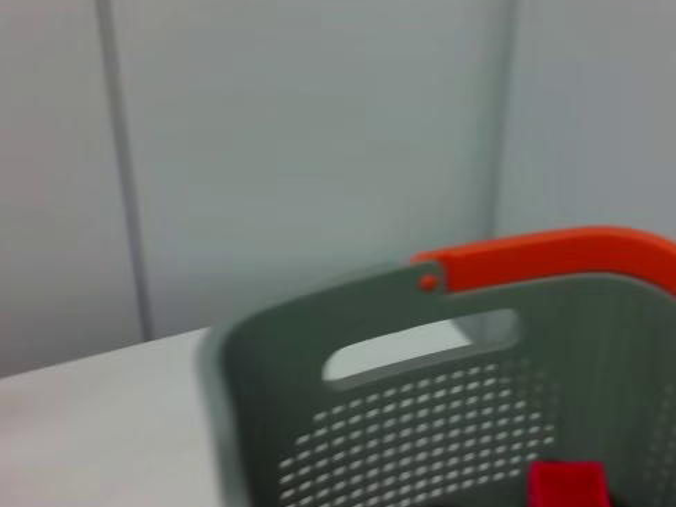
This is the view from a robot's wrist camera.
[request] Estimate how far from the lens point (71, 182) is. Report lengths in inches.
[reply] 27 inches
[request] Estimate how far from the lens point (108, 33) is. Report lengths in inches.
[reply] 25 inches
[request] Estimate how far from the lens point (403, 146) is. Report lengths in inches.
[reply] 30 inches
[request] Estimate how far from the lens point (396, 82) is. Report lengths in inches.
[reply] 29 inches
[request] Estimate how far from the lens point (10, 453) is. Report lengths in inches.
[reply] 23 inches
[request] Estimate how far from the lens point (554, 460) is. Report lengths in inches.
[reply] 20 inches
